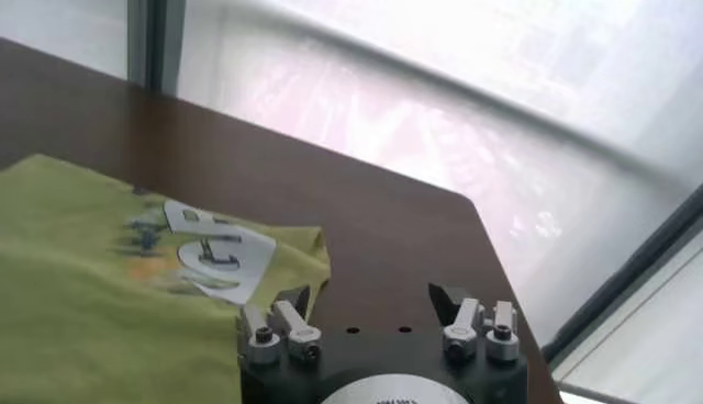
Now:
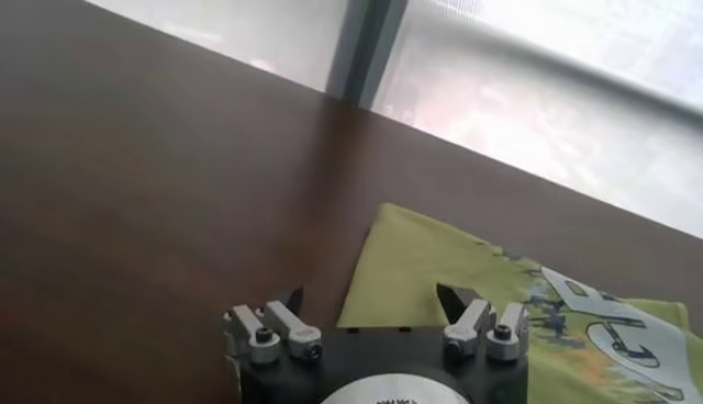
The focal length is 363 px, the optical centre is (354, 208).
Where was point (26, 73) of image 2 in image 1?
out of view
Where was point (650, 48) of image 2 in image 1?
[411, 46]
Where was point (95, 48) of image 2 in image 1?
out of view
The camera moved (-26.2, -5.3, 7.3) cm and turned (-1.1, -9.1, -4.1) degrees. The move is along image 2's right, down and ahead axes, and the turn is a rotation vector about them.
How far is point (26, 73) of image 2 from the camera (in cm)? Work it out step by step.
Same point in image 1: out of view, so can't triangulate
Depth ≈ 31.4 cm
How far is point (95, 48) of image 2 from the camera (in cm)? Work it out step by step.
Same point in image 1: out of view, so can't triangulate
Depth ≈ 39.0 cm
